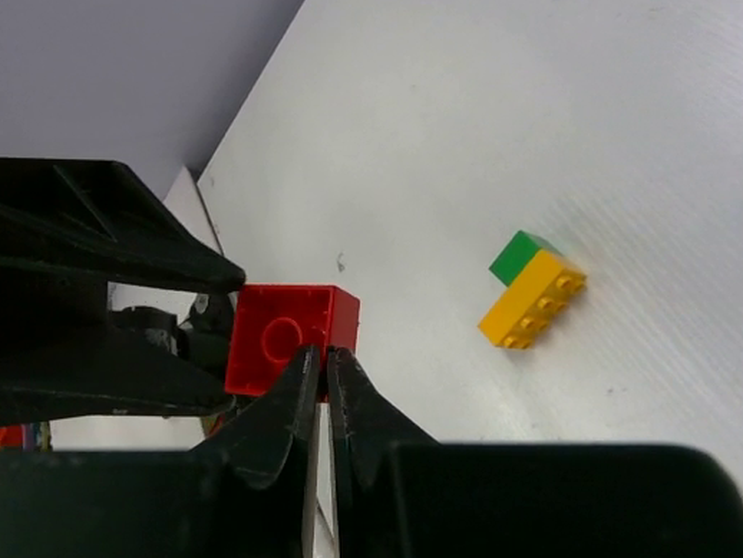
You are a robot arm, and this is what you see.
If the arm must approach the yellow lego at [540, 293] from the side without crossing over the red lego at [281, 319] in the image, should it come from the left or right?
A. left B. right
B

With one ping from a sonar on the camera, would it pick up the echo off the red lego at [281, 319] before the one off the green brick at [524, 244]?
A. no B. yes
B

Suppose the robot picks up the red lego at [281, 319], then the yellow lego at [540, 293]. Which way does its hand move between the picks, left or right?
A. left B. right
B

